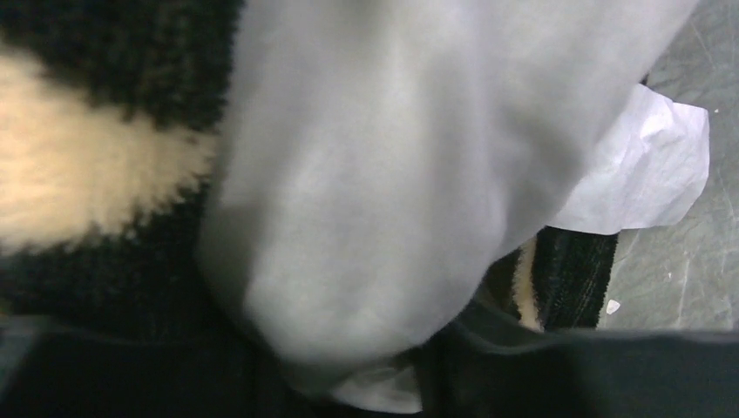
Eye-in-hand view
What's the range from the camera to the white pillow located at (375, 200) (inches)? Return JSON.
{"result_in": 2.7}
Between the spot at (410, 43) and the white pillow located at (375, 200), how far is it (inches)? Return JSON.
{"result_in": 1.1}
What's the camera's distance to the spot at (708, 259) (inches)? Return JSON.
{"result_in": 9.8}
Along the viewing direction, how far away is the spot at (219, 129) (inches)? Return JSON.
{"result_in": 2.4}
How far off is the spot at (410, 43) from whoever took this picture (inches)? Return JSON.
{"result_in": 2.6}
